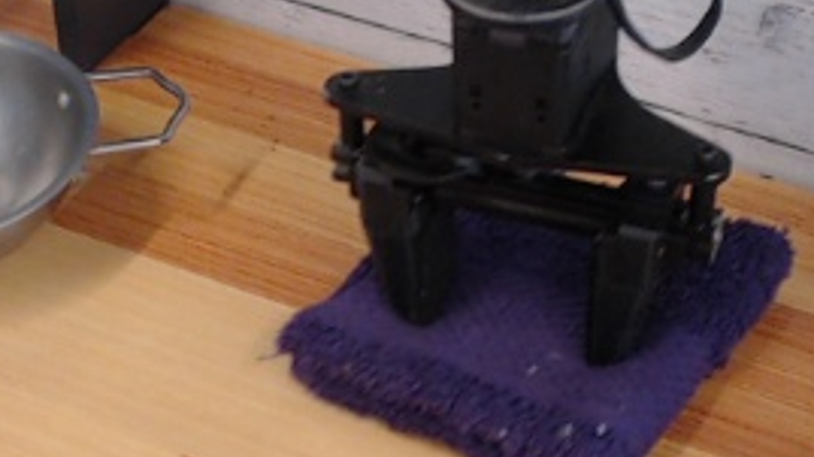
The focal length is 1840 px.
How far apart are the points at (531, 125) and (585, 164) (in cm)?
1.6
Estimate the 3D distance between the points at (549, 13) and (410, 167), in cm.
7.6
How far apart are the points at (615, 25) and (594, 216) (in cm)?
4.7
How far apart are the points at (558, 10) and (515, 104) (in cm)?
3.2
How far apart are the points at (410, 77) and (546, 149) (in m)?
0.047
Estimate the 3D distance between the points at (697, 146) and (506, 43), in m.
0.055
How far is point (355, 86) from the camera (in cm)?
45.9
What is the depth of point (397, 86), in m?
0.458
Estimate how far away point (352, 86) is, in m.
0.459
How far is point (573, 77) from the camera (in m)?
0.421
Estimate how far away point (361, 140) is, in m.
0.466
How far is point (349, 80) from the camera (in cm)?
46.1
